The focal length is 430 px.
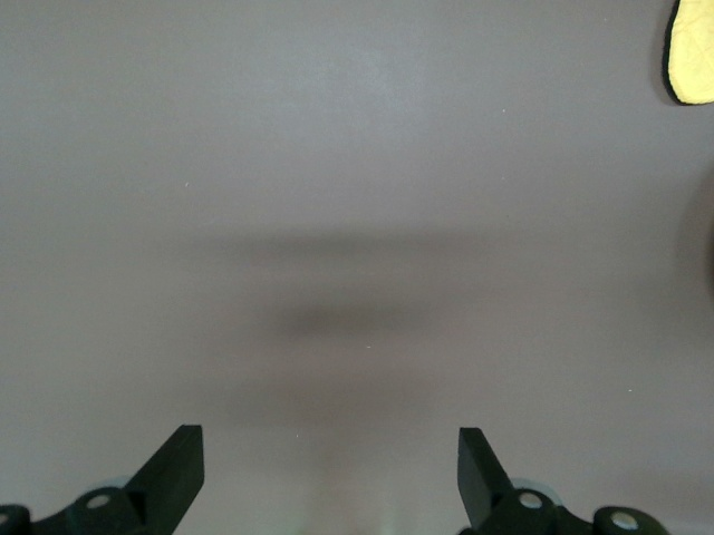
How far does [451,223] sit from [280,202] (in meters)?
0.203

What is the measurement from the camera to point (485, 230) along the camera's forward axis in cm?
52.0

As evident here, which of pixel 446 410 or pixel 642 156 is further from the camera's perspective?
pixel 446 410

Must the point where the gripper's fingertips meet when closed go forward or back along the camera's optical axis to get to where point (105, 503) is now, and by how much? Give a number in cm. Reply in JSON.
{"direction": "back", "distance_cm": 6.2}

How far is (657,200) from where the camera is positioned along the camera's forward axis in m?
0.514

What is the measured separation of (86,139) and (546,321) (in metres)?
0.593

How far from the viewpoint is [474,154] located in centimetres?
49.5

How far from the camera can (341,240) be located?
0.518m

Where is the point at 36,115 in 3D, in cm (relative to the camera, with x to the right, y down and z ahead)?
(-36.0, -17.4, 47.5)

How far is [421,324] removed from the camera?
1.811 ft

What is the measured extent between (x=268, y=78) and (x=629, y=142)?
0.417 m

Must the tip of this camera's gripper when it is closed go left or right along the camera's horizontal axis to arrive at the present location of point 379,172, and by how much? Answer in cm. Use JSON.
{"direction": "right", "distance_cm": 3.3}

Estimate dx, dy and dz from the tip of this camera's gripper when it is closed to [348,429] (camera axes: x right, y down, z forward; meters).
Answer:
(-0.006, 0.154, 0.429)

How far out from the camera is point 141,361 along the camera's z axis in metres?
0.560

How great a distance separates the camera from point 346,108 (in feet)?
1.571

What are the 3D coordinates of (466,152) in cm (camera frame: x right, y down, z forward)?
(12.2, -13.8, 49.4)

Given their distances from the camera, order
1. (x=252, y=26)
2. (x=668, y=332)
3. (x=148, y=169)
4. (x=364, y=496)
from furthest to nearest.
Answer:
(x=364, y=496) → (x=668, y=332) → (x=148, y=169) → (x=252, y=26)

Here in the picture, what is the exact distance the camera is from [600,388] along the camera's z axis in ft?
1.917

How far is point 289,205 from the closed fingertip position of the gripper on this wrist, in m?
0.376

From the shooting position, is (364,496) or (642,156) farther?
(364,496)

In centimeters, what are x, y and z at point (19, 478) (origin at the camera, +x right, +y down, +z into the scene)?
(-48.2, 29.2, 60.7)

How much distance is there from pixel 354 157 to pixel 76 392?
0.479 m

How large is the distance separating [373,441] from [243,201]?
1.204ft

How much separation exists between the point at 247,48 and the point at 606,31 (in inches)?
15.24

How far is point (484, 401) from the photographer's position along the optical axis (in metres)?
0.586

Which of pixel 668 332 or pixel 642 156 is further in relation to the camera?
pixel 668 332

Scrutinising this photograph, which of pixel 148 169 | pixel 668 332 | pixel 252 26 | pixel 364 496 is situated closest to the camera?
pixel 252 26
